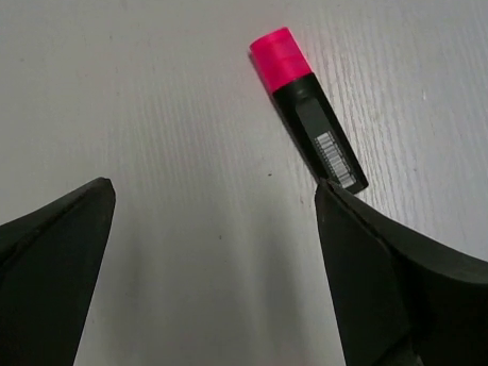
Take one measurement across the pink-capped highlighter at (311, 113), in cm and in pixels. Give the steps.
True size: about 2.7 cm
Opposite edges: (287, 126), (330, 104)
Apparent size = sqrt((330 - 287)^2 + (126 - 104)^2) = 48 px
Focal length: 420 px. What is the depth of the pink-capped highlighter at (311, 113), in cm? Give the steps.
Depth = focal length * true size / apparent size = 420 * 2.7 / 48 = 23.6 cm
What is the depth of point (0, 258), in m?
0.08
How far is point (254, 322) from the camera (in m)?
0.24
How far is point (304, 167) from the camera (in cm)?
24.8
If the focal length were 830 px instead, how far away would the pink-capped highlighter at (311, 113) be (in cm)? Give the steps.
Depth = focal length * true size / apparent size = 830 * 2.7 / 48 = 46.7 cm
